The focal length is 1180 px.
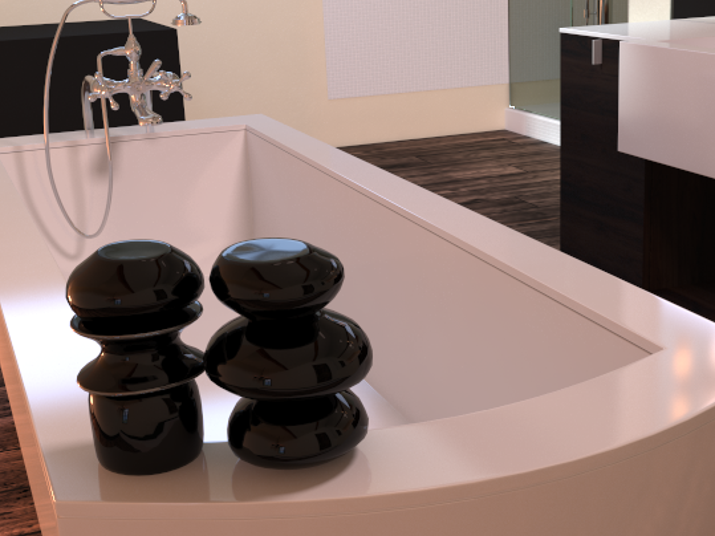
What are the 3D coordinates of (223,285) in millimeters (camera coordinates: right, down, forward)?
(-117, 15, 1027)

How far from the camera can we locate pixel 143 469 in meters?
1.09

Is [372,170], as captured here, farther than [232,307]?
Yes

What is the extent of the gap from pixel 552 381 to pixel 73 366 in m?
0.65

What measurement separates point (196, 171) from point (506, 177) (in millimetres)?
2614

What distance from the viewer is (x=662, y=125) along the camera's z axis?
8.73ft

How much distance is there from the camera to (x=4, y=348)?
5.50 ft

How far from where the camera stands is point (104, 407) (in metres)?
1.07

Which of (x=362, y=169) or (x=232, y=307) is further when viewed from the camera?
(x=362, y=169)

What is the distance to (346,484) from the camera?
106cm

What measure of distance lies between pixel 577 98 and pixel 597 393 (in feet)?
6.64

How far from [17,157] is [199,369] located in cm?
191

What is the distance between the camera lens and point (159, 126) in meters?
3.03

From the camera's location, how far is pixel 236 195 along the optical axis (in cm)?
303

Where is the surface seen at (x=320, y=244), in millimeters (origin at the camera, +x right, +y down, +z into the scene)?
(-80, -51, 2537)

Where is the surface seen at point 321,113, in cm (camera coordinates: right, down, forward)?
(-19, -82, 618)

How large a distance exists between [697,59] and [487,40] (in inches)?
157

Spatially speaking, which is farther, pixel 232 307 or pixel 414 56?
pixel 414 56

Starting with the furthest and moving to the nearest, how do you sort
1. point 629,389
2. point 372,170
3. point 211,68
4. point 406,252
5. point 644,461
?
point 211,68
point 372,170
point 406,252
point 629,389
point 644,461

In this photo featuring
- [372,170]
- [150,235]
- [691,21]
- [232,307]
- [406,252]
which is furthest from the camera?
[691,21]

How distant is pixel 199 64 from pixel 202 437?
16.2 feet

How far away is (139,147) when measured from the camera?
2941 mm

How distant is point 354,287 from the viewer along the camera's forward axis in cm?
235
